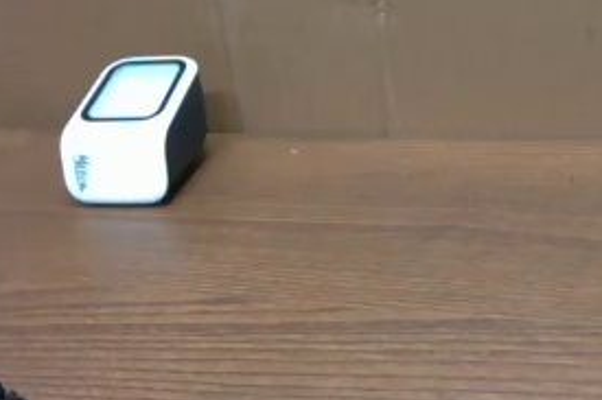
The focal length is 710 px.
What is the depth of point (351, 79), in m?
0.648
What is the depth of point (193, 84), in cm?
59.7
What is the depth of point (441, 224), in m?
0.509
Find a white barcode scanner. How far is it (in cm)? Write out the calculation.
Pixel: (132, 132)
Endpoints: (64, 131), (204, 131)
Size in pixels = 204 − 64 = 140 px
Actual size ≈ 11.1 cm
Distance = focal length × actual size ÷ size in pixels = 710 × 11.1 ÷ 140 = 56.3 cm
